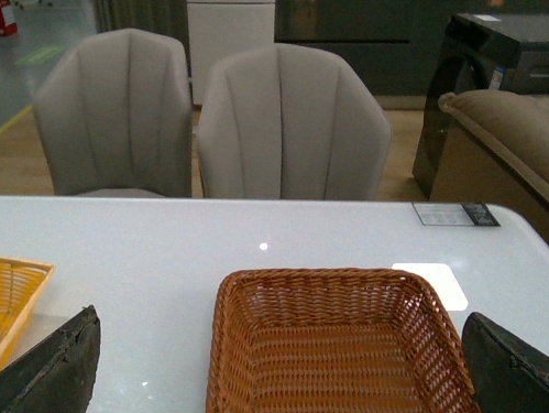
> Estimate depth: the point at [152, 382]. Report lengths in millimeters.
The point at [152, 382] sits about 459 mm away.
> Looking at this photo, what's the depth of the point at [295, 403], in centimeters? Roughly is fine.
Roughly 45 cm.
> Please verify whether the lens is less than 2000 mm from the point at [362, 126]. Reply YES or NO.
YES
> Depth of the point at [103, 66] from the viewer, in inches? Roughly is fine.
Looks like 42 in.
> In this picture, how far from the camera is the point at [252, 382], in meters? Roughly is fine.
0.46 m.
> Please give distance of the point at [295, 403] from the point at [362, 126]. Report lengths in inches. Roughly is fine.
Looks like 28 in.
